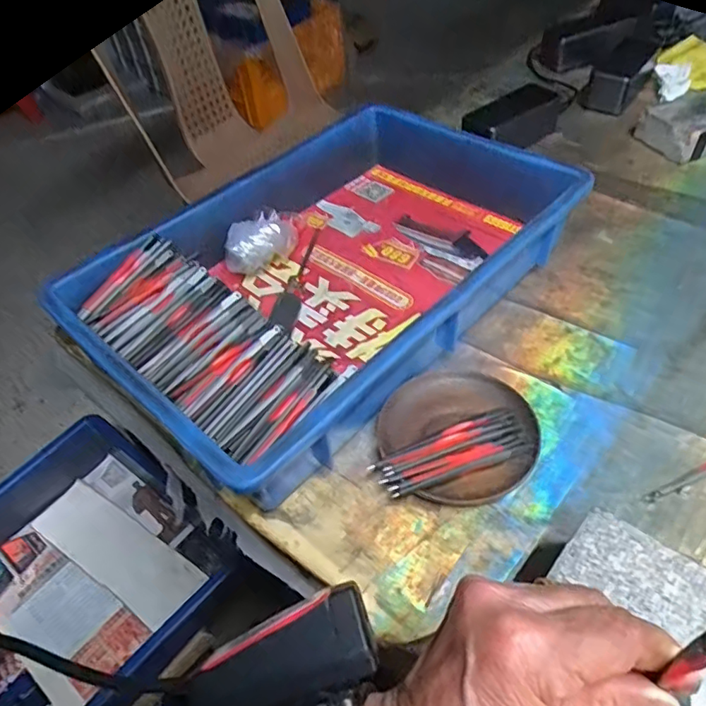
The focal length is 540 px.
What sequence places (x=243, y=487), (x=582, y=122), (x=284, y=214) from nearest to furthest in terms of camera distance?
(x=243, y=487) → (x=284, y=214) → (x=582, y=122)

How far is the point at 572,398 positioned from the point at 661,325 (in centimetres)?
12.3

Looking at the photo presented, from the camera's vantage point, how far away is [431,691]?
0.195 m

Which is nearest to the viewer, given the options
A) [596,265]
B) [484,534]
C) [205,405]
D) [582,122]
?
[484,534]

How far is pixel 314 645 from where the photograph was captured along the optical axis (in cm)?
19.9

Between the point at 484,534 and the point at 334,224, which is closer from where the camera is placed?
the point at 484,534

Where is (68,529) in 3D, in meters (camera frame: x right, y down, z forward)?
(-0.333, 0.207, 0.637)

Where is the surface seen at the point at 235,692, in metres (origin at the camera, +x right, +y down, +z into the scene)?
(-0.042, 0.122, 0.195)

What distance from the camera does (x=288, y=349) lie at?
1.384ft

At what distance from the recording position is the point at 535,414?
409mm

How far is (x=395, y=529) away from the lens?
377mm

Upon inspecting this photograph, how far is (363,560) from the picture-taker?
362 millimetres

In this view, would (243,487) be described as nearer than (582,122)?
Yes

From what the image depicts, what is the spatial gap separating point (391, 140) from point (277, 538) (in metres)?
0.489

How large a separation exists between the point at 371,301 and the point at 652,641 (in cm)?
37.1

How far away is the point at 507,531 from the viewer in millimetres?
363

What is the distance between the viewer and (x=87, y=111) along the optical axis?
1478 mm

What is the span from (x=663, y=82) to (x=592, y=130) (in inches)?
5.23

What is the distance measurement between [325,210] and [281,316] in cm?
18.2

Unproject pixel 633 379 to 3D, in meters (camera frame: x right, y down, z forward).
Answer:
(0.226, 0.021, 0.438)

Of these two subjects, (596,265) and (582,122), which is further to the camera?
(582,122)

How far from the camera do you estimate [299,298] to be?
0.517 meters

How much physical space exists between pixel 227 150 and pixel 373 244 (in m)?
0.586
